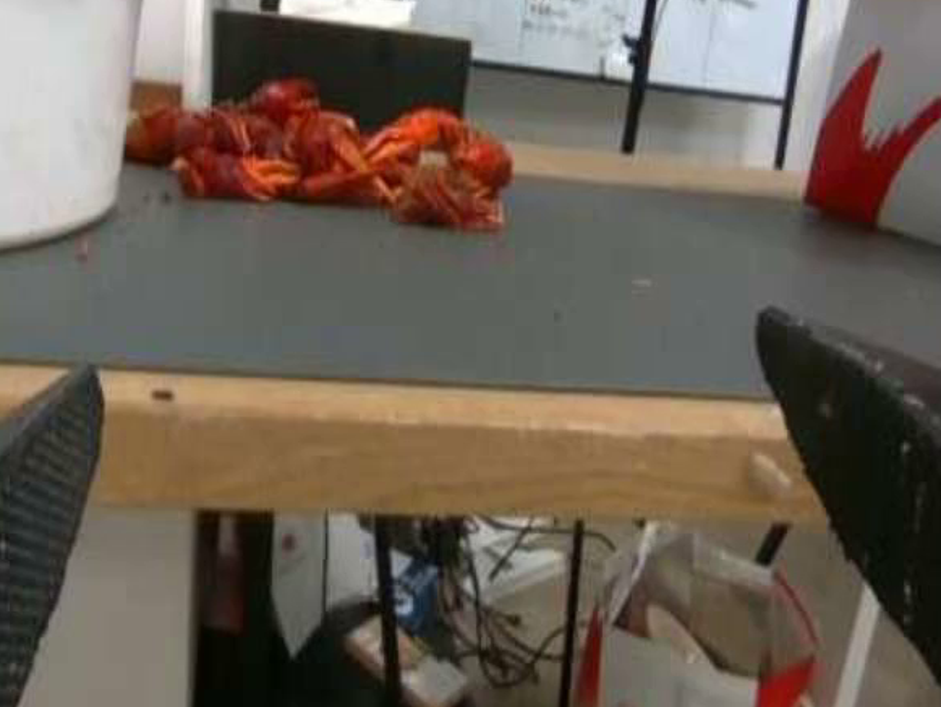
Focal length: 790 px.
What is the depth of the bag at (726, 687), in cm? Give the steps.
True span ≈ 28.9 cm
Opposite edges: (575, 687), (809, 687)
Span in the image = 809 − 575 = 234 px
Distance from the camera = focal length × true span ÷ span in the image = 790 × 28.9 ÷ 234 = 97.6 cm
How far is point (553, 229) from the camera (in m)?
0.438
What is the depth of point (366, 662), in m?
1.280
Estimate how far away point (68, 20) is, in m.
0.278
